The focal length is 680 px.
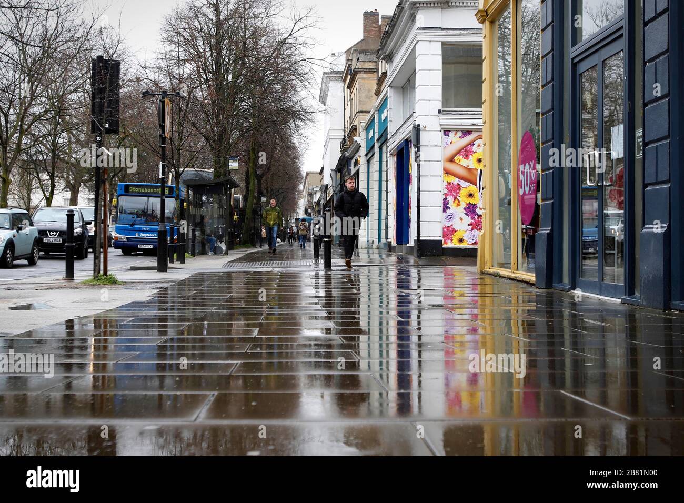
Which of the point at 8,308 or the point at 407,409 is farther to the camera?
the point at 8,308

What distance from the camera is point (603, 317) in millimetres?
6840

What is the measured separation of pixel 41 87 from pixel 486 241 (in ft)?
76.4

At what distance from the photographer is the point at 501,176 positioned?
13.2 m

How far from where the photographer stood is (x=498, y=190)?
44.0 ft

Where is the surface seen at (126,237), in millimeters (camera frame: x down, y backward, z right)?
(-605, -28625, -9028)

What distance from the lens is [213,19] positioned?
1128 inches

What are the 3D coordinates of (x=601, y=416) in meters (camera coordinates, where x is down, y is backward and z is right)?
(0.75, -3.11, 1.18)

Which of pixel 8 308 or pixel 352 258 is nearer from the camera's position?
pixel 8 308

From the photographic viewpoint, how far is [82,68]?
91.8 ft

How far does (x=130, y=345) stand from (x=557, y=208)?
680cm

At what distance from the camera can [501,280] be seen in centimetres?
1198

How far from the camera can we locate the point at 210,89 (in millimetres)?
27812

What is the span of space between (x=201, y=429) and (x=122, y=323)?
3782 millimetres

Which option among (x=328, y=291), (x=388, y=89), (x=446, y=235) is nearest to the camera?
(x=328, y=291)

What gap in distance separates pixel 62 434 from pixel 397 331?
3.38 metres

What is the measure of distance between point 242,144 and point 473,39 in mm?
14977

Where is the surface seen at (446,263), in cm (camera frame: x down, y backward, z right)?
(31, -1772, 270)

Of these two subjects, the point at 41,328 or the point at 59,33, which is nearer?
the point at 41,328

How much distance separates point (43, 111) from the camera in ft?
96.3

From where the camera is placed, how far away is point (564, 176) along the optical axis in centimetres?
989

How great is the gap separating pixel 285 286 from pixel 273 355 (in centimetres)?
604

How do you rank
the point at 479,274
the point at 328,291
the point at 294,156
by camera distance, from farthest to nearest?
the point at 294,156 > the point at 479,274 > the point at 328,291
